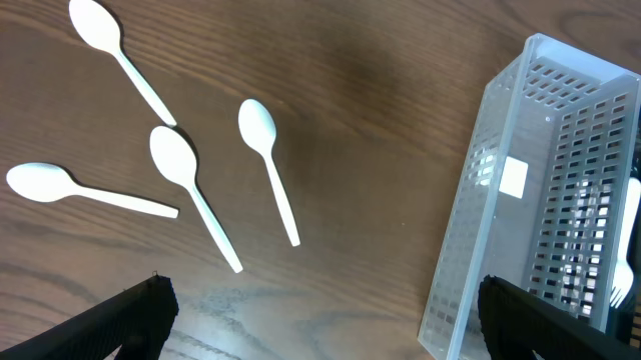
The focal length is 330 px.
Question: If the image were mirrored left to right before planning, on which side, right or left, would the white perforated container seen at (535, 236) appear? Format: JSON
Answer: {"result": "left"}

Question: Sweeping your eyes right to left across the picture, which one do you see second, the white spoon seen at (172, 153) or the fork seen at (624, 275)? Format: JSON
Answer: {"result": "the white spoon"}

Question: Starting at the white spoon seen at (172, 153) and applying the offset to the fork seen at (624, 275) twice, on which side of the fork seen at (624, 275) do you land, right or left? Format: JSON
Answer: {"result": "right"}

